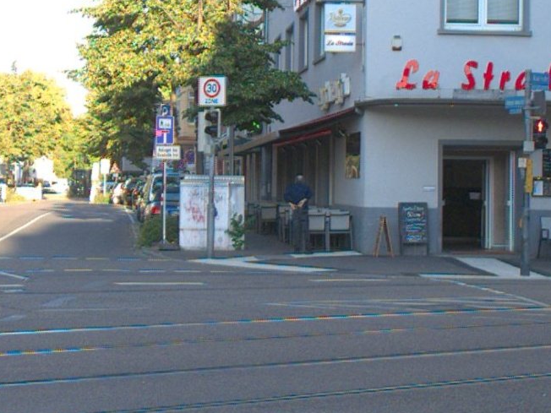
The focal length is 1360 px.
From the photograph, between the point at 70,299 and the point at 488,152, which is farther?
the point at 488,152

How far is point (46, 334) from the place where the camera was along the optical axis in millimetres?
13317

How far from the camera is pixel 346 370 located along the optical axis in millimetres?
11017

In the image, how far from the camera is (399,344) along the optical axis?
501 inches

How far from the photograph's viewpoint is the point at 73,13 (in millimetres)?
33027

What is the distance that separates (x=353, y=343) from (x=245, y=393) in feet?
10.4

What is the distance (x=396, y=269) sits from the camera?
26419mm

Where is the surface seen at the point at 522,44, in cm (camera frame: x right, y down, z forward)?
(549, -344, 3065)

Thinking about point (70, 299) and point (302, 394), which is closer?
point (302, 394)

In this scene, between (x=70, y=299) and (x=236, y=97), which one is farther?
(x=236, y=97)

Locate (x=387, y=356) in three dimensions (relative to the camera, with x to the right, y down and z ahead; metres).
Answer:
(0.97, 1.25, 11.99)

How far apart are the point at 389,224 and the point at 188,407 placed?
20.8 meters

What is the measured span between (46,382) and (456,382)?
309cm

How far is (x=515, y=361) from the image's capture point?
11.8 meters

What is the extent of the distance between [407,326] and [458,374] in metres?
3.82

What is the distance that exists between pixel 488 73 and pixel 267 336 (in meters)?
18.3

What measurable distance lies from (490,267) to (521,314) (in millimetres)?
11688

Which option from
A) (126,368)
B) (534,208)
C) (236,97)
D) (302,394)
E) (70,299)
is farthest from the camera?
(236,97)

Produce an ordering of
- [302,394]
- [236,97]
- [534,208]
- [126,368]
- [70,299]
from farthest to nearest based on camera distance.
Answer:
[236,97] → [534,208] → [70,299] → [126,368] → [302,394]

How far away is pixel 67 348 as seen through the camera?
1209cm

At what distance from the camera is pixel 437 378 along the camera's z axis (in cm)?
1072

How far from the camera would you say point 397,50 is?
30.3 metres

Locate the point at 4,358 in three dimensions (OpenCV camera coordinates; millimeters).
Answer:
(-2246, 1205, 11248)
